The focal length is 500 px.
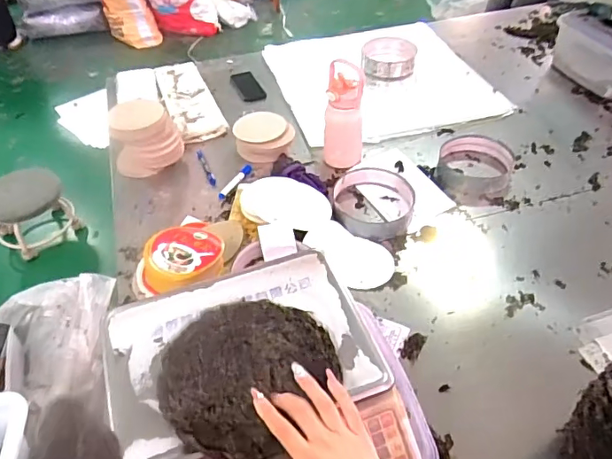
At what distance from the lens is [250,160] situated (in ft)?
4.35

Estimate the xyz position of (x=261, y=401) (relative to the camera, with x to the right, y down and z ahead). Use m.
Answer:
(-0.046, 0.178, 0.518)

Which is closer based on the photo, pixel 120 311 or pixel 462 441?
pixel 120 311

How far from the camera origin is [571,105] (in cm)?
149.0

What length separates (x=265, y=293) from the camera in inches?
26.62

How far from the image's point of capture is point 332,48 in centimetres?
170.0

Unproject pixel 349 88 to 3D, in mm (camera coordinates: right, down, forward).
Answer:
(99, -325, 1164)

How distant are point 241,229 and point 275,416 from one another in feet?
2.09

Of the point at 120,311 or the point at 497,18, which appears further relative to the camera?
the point at 497,18

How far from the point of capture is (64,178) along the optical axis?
2187mm

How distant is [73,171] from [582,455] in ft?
7.14

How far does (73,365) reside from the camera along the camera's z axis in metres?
0.71

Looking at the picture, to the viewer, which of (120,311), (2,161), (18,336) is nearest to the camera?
(120,311)

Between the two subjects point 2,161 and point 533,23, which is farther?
point 2,161

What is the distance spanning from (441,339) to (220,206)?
0.58m

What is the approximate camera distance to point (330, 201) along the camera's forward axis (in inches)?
46.58

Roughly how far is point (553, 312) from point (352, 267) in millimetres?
395

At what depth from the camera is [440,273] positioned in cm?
107.0

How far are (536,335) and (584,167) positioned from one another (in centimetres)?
57.2

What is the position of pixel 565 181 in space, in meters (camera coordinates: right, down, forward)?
(0.638, -0.119, 1.270)

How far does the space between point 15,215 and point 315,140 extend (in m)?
1.17

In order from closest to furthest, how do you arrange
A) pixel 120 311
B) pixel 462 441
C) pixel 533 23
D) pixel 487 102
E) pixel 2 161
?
pixel 120 311
pixel 462 441
pixel 487 102
pixel 533 23
pixel 2 161

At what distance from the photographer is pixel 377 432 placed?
0.60m
